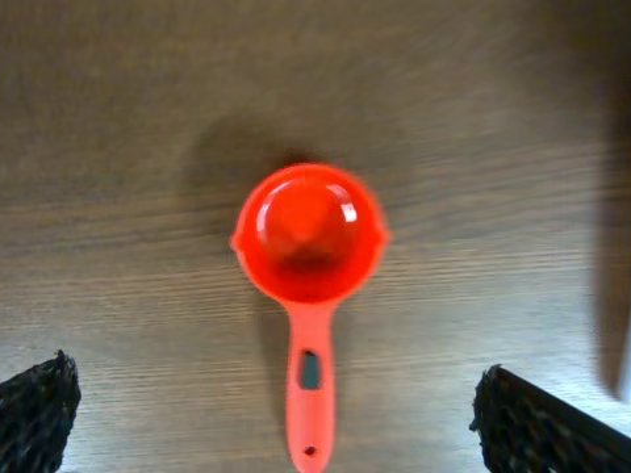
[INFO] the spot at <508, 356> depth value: 22.0 centimeters
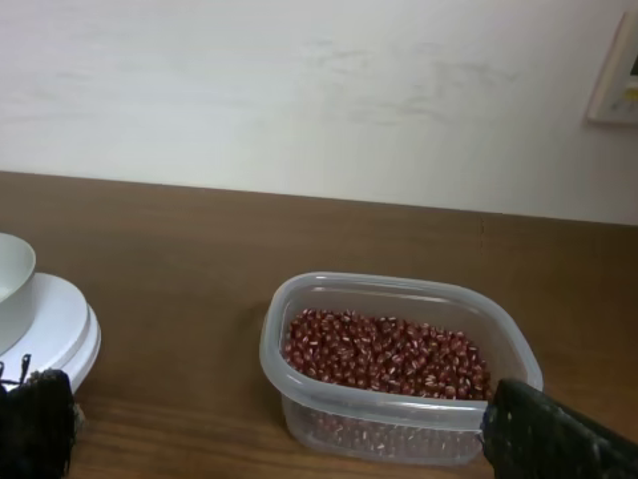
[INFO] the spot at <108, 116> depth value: 57.9 centimeters
